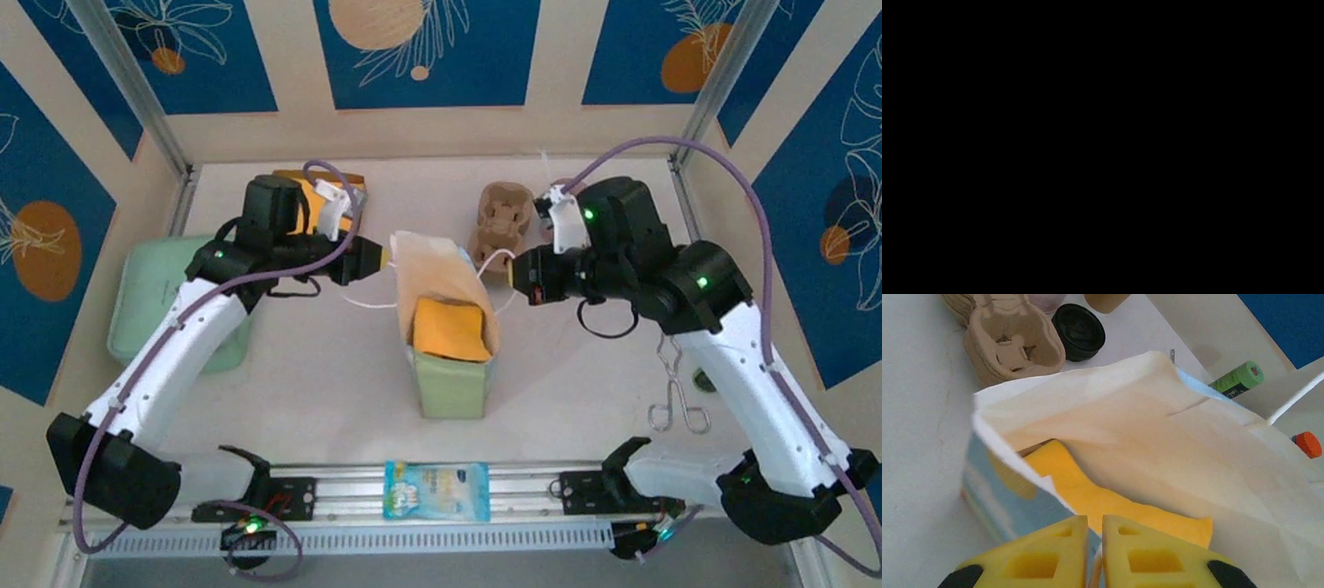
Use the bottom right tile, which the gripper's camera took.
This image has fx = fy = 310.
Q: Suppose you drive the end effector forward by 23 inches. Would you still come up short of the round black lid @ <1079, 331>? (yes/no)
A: no
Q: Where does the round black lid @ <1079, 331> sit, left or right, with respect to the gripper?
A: left
